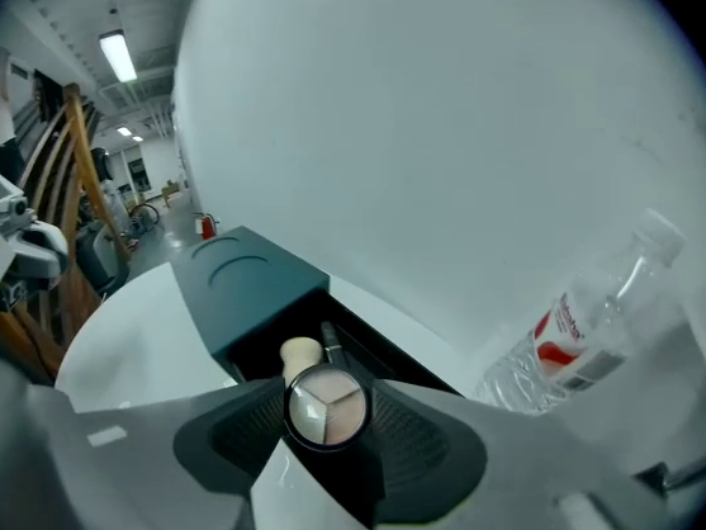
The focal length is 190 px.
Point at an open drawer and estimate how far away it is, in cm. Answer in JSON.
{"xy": [358, 346], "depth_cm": 21.6}
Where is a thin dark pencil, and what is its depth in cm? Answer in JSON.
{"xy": [333, 339], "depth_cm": 20.8}
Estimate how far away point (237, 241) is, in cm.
29.8
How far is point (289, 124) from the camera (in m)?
0.28
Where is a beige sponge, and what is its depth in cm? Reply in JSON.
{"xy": [298, 350], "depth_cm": 17.8}
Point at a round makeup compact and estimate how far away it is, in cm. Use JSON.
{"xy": [327, 412], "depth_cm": 9.3}
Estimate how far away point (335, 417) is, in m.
0.09
